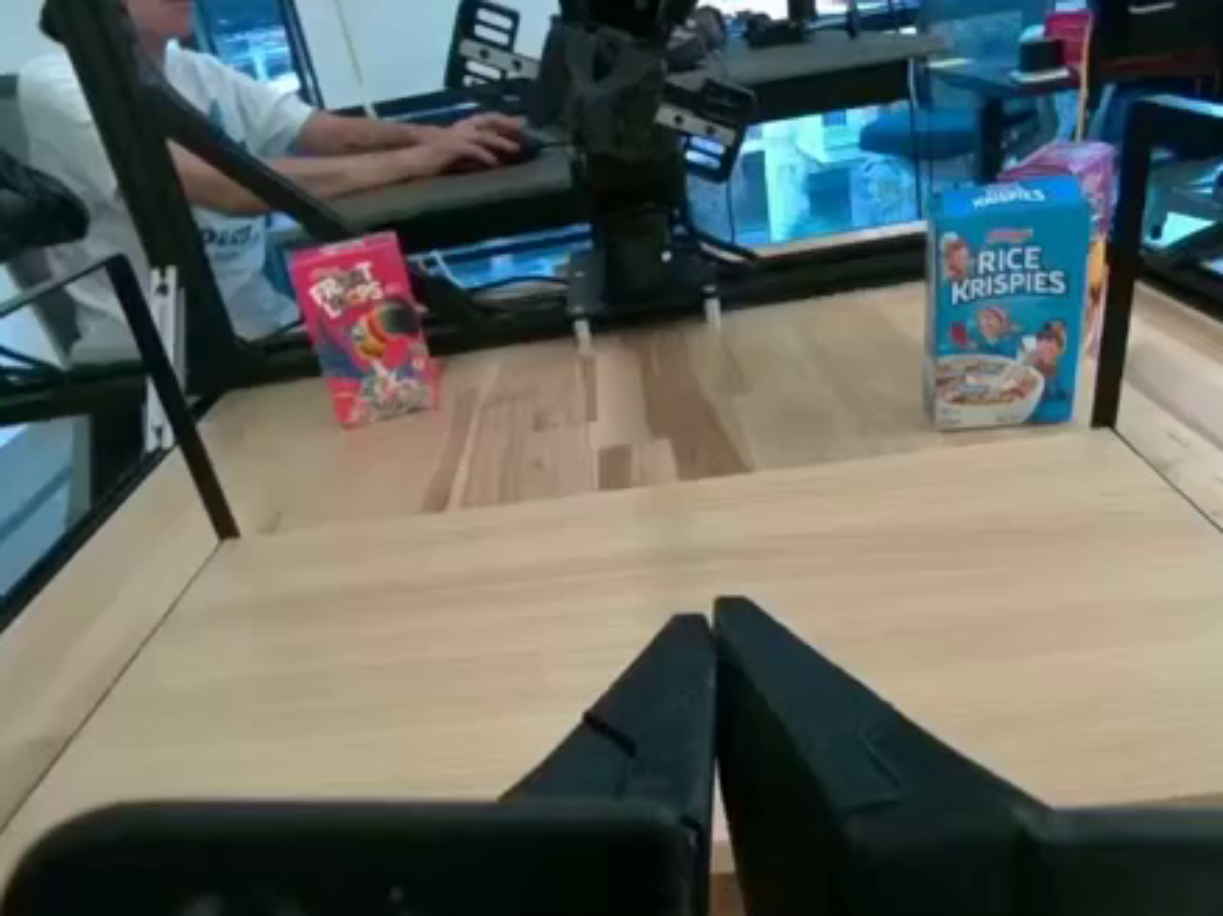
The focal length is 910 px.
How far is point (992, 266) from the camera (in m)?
0.461
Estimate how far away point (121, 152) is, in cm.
66.4
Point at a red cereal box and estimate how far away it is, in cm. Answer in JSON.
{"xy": [350, 277], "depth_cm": 60.8}
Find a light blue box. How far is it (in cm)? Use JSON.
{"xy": [1009, 230], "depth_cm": 45.0}
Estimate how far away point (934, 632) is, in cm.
29.4
